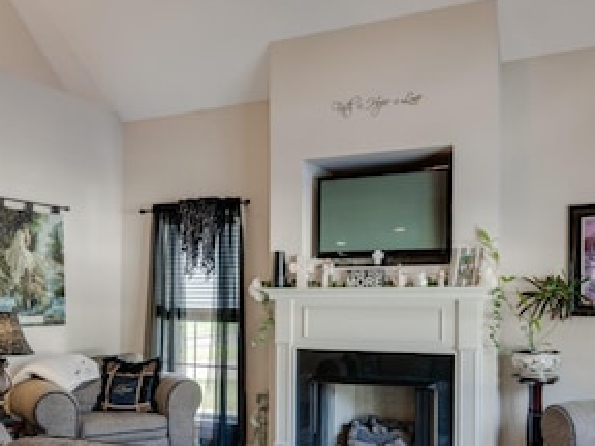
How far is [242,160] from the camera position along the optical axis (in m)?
5.37

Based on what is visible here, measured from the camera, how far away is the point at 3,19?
506 centimetres

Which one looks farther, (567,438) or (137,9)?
(137,9)

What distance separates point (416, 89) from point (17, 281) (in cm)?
328

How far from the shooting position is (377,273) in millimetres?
4301

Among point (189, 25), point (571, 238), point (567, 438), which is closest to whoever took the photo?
point (567, 438)

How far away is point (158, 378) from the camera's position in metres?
4.58

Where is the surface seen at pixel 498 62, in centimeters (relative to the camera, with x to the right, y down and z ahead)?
(135, -105, 428)

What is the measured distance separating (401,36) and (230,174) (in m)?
1.84

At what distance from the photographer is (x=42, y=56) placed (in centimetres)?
541

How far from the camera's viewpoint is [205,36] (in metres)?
5.00

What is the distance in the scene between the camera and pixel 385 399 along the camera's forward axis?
4.42 meters

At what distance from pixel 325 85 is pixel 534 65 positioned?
1.45 metres

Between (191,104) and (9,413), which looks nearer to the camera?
(9,413)

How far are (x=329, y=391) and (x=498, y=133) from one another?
2.14 metres

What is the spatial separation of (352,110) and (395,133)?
1.23 ft

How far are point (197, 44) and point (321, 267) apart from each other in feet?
6.63

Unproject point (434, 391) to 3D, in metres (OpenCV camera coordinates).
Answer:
(0.91, 1.12, 3.99)

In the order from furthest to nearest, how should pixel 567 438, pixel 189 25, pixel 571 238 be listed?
pixel 189 25, pixel 571 238, pixel 567 438

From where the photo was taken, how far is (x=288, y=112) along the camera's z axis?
474 cm

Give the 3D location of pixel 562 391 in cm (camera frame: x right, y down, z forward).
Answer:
(179, 114, 402)

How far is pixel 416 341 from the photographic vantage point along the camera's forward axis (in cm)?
405

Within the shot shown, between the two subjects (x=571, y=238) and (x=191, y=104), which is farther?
(x=191, y=104)
